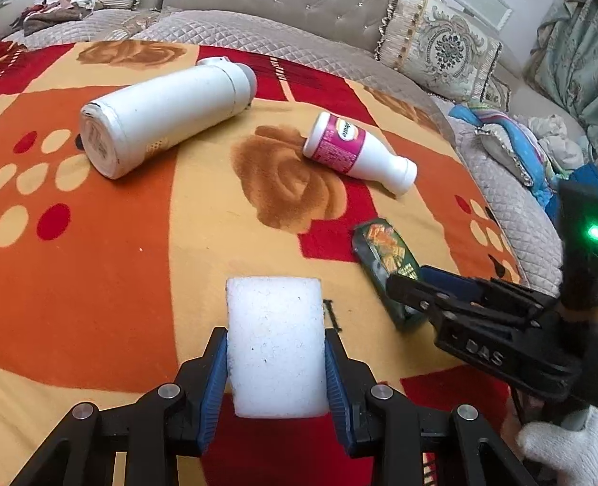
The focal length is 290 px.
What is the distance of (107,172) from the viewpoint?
0.595 feet

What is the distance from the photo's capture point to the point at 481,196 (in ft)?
1.325

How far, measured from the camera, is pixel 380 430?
64 millimetres

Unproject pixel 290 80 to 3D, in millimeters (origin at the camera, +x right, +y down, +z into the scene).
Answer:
(-8, -248, 399)

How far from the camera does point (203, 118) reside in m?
0.222

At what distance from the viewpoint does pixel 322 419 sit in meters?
0.144

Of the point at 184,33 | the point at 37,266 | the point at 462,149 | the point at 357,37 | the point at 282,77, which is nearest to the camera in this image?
the point at 37,266

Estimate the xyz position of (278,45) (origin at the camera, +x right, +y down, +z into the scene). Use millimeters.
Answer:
(-58, -713, 878)

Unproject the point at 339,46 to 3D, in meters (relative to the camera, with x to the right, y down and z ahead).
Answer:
(0.198, -0.893, 1.108)

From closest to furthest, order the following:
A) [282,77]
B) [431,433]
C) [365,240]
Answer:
[431,433] → [365,240] → [282,77]

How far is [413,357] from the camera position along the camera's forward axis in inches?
7.45

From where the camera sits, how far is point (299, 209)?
23.5 centimetres

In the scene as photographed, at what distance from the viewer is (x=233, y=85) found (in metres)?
0.235

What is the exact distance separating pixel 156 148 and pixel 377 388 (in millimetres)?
206

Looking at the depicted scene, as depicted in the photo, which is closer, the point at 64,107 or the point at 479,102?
the point at 64,107

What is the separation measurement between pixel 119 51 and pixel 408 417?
55.0 cm

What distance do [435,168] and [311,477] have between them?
15.66 inches

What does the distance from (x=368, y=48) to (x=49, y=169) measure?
5.073 feet

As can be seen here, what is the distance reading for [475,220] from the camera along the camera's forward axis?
345 mm

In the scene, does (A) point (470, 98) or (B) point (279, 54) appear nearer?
(B) point (279, 54)

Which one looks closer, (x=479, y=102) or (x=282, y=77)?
(x=282, y=77)

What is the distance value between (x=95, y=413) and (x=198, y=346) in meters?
0.093

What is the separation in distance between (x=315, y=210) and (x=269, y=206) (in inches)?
1.53
